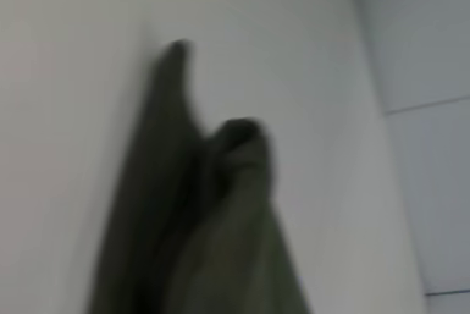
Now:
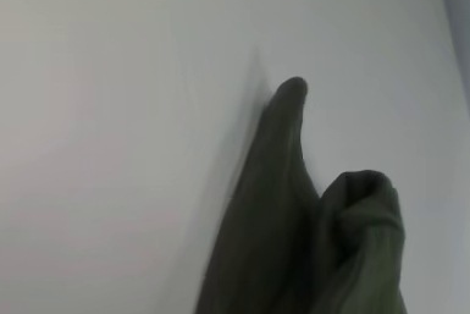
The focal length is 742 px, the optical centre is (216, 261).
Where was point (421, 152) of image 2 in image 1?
[312, 89]
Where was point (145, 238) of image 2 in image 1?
[58, 179]
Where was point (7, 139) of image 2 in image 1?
out of view
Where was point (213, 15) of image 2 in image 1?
out of view
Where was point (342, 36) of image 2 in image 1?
out of view
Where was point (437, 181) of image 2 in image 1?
[328, 115]
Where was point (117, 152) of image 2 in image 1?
[32, 111]
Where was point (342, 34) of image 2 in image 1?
out of view
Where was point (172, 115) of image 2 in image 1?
[76, 77]
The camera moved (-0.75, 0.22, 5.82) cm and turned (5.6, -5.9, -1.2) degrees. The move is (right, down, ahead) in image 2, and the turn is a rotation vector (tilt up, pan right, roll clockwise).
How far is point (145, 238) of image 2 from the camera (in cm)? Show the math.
Same point in image 1: (58, 179)
Lens distortion: small
Without the rotation = (58, 179) rotated by (-5.6, 5.9, 1.2) degrees = (138, 250)
Parallax in y = 250 - 238 = 12 px
Pixels from centre = 250 - 261 = -11 px
Depth = (focal length · move down - pixels from centre · move ahead) / parallax = (742 · 0.22 - (-11) · 5.82) / 12 = (163.24 - (-64.02)) / 12 = 227.26 / 12 = 18.9 cm
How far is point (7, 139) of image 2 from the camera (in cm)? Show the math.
Same point in image 1: out of view, so can't triangulate
Depth ≈ 14.1 cm
